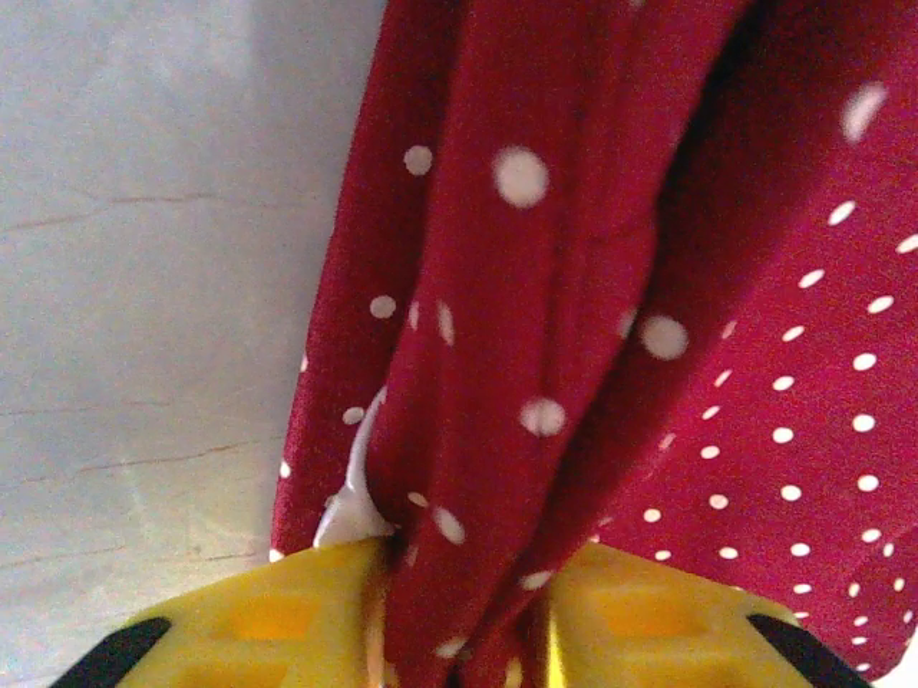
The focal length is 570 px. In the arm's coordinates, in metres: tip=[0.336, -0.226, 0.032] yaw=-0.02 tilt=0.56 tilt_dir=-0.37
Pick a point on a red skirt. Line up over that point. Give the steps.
Red skirt: at (574, 215)
Spot straight below the gripper: (455, 558)
Error right in the image ≈ 0.006 m
Error up in the image ≈ 0.063 m
Image right, in the arm's axes = (cos(yaw), sin(yaw)) = (cos(-0.02), sin(-0.02)) = (1.000, -0.020)
Image up, in the arm's axes = (-sin(yaw), cos(yaw)) = (0.020, 1.000)
Move = error right · image right + error up · image up = 0.006 · (1.000, -0.020) + 0.063 · (0.020, 1.000) = (0.007, 0.063) m
Goal = tip + move = (0.336, -0.226) + (0.007, 0.063) = (0.343, -0.163) m
Distance to move = √(0.007² + 0.063²) = 0.063 m
Lined up already (within 0.02 m)? 0.063 ≥ 0.02, so no
